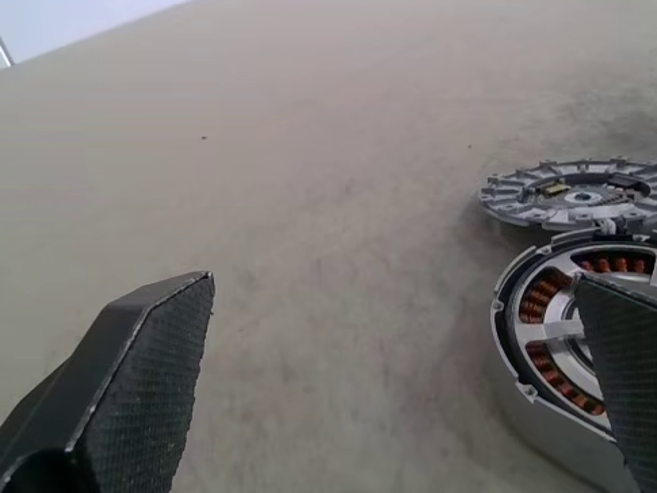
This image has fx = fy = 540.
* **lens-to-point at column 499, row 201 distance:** 229 millimetres
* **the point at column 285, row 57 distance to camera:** 460 millimetres
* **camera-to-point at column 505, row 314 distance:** 169 millimetres
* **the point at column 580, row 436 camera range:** 137 millimetres
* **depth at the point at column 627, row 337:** 84 millimetres
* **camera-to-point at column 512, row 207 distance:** 222 millimetres
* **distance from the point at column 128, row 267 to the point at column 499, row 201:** 173 millimetres
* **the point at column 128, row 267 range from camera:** 253 millimetres
